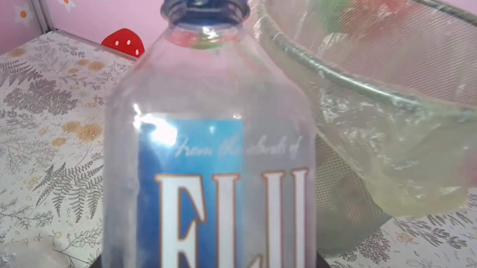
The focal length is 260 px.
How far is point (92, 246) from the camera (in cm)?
36.5
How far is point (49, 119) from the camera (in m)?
0.528
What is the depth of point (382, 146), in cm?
18.9
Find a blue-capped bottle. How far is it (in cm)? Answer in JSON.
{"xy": [207, 258], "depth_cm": 5.8}
